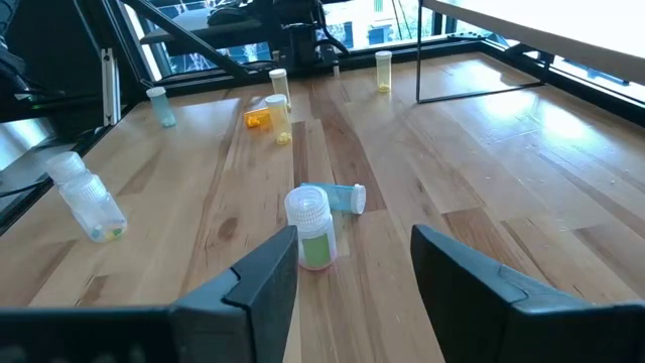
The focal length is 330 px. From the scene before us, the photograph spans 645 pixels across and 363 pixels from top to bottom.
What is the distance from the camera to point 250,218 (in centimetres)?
32.1

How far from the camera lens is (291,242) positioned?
0.090 metres

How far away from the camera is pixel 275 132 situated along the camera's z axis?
440 mm

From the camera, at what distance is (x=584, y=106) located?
435mm

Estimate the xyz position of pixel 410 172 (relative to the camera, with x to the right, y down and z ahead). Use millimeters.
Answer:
(89, -11, 353)

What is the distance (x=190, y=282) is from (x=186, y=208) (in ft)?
0.353

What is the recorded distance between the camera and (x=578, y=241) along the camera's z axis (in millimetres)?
251

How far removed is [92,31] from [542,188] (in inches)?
29.97

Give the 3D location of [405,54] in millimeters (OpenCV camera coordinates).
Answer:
(162, -269, 685)

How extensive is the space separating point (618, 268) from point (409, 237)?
0.474 ft

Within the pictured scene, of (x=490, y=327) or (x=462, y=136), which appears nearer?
(x=490, y=327)

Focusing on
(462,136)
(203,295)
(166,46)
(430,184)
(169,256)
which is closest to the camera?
(203,295)

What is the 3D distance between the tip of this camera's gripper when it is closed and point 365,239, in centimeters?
17.5

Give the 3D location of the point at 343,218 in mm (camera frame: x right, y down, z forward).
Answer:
(14, 33, 305)

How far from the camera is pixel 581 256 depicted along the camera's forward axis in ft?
0.784

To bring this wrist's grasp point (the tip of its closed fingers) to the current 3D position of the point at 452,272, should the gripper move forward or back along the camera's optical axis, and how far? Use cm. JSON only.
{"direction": "back", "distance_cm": 3.1}

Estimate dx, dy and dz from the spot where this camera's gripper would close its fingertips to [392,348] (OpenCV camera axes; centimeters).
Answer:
(2.9, 8.4, 9.1)

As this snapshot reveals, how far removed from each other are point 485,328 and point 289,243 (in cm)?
5.0

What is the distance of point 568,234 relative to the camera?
258mm

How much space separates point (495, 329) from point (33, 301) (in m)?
0.347

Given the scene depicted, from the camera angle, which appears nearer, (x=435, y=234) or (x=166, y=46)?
(x=435, y=234)

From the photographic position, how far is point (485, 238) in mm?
264

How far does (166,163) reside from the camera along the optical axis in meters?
0.435

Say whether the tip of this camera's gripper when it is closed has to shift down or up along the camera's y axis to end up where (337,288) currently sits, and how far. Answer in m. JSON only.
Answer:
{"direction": "down", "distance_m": 0.060}

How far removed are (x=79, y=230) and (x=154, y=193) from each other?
0.081 meters

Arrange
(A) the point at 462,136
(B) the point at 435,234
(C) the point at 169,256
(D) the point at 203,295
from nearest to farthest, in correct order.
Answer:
(D) the point at 203,295, (B) the point at 435,234, (C) the point at 169,256, (A) the point at 462,136

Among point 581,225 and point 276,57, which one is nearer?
point 581,225
